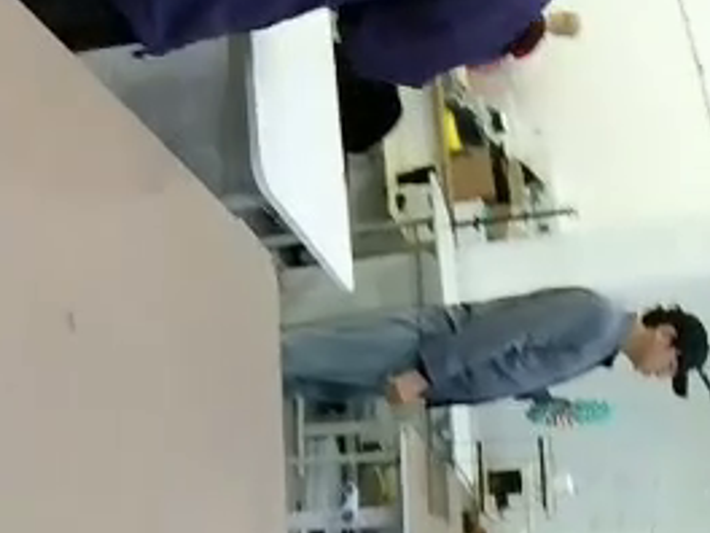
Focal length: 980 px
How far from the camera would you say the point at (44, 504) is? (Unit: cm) 65.8
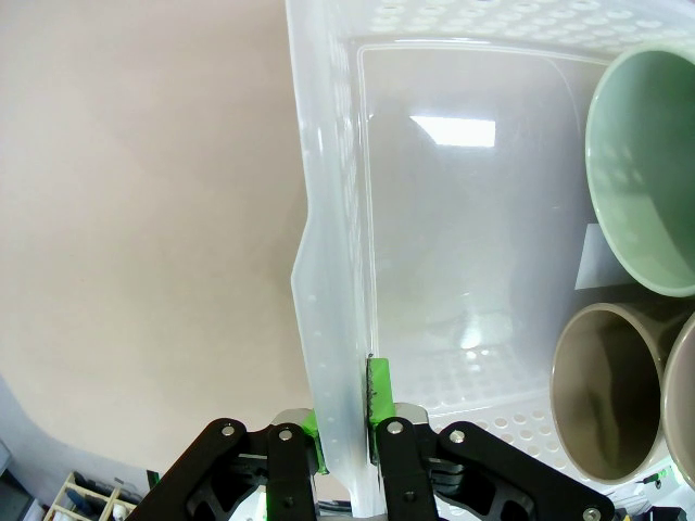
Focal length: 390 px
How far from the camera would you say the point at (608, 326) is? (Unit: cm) 17.8
